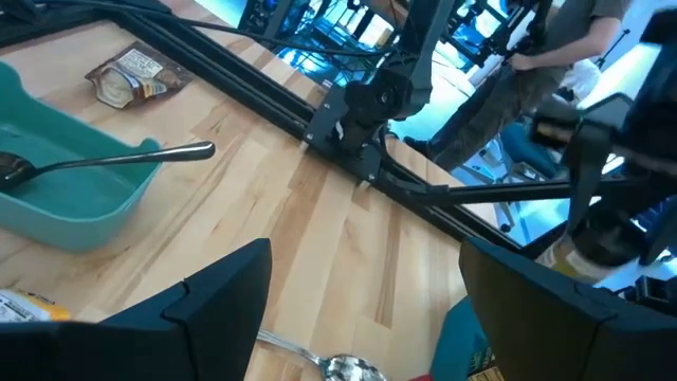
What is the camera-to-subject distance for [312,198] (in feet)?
1.460

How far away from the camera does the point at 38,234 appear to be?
9.47 inches

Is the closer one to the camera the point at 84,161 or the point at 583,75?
the point at 84,161

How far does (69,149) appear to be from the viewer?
0.991 feet

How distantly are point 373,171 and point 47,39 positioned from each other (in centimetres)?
42.1

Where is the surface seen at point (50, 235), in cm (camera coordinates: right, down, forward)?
(-20.4, 2.9, 23.8)

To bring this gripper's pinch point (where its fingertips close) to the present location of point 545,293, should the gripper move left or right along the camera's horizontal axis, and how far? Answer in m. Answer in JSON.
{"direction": "right", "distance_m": 0.032}

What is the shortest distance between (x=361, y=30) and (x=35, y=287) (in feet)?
9.408

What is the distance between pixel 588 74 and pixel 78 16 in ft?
11.212

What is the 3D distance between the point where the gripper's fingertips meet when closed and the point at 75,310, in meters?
0.246

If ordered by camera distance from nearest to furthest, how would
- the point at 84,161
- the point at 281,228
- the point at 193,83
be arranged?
the point at 84,161
the point at 281,228
the point at 193,83

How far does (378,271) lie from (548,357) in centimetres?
36.0

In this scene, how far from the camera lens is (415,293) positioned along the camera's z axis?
435 mm

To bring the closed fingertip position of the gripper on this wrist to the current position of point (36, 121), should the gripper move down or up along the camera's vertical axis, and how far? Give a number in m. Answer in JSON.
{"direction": "up", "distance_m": 0.081}

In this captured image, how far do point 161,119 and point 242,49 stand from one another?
0.816ft

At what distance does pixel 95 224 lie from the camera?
0.231m

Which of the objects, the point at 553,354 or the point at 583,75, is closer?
the point at 553,354

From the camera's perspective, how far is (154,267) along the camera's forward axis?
0.287 metres

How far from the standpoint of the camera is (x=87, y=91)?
1.184ft

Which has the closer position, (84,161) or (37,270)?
(37,270)

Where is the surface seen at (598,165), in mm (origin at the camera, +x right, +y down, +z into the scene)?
(204, -22, 269)

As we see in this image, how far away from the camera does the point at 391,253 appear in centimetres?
46.0

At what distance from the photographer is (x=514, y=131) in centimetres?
245.2

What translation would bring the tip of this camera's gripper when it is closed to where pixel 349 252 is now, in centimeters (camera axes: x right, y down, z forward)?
(0.1, 5.3, 31.0)

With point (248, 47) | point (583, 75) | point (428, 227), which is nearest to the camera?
point (428, 227)

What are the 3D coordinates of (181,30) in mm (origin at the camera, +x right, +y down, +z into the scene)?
(-233, -239, 496)

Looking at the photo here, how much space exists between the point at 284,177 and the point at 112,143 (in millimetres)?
193
